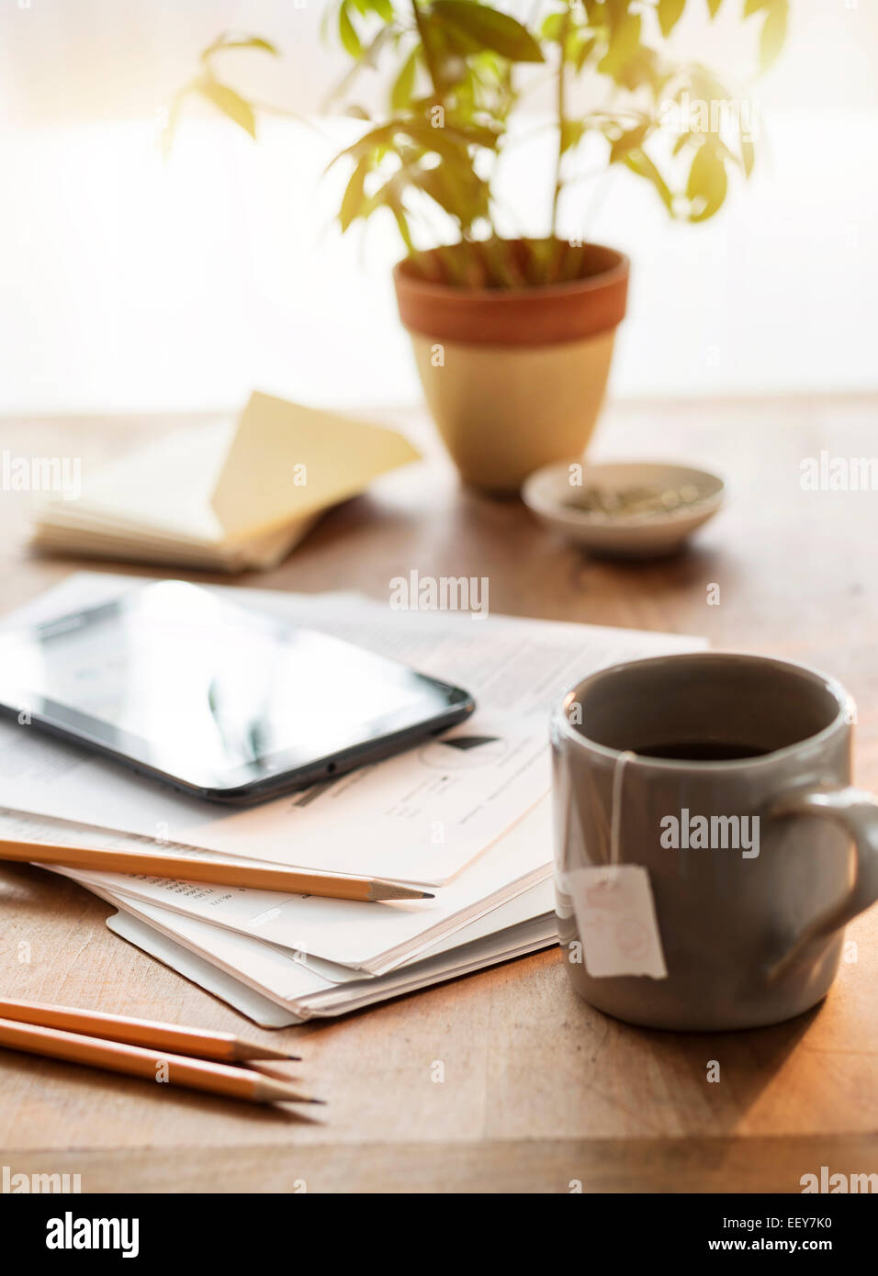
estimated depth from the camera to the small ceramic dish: 36.9 inches
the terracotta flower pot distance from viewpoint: 37.3 inches
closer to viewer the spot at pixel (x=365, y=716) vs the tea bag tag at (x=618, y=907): The tea bag tag at (x=618, y=907)
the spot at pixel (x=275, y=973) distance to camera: 24.9 inches
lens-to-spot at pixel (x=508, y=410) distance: 37.9 inches
